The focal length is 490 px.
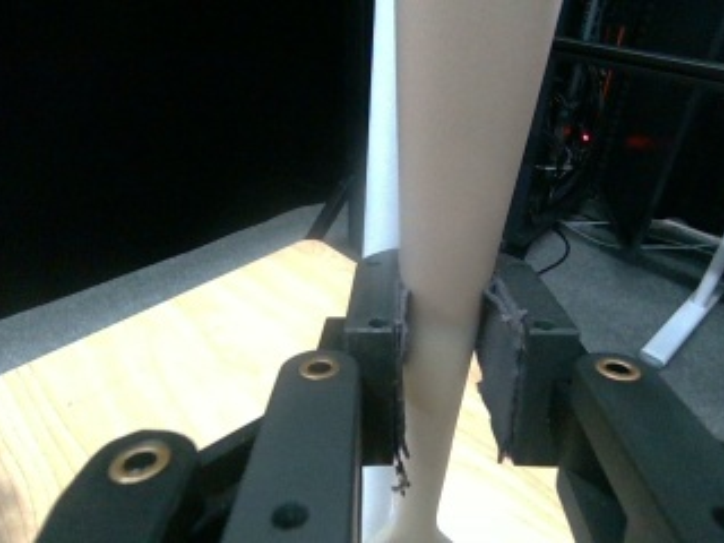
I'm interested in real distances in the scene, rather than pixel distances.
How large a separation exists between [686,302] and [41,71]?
1.819 m

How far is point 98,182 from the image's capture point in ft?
4.234

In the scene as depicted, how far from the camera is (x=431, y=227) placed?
78 mm

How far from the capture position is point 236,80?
140.4 centimetres

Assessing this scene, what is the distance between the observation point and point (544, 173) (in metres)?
1.670

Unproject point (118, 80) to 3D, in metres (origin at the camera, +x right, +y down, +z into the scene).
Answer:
(-0.586, -0.463, 1.219)

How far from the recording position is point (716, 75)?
75.9cm

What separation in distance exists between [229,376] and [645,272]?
5.281 ft

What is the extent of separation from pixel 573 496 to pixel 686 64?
0.955 metres

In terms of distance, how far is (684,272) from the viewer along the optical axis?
1.634 meters

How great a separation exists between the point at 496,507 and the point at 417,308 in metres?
0.336

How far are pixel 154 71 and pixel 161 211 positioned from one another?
0.377m

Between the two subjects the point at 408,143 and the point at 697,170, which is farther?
the point at 697,170

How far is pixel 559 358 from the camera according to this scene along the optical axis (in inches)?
2.87

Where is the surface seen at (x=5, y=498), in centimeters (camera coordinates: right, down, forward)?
(-26.2, 16.8, 37.7)

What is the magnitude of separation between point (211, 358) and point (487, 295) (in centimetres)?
44.7

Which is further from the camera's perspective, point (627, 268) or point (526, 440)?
point (627, 268)

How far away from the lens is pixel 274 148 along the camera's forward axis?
157.9 cm

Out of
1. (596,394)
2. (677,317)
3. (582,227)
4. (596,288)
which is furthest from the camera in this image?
(582,227)

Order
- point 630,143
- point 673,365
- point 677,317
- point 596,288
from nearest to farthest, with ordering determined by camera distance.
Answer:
point 673,365 → point 677,317 → point 596,288 → point 630,143

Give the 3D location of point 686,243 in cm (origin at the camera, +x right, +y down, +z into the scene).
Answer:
(120.5, -10.5, 174.5)

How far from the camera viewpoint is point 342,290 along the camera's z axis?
58.0cm
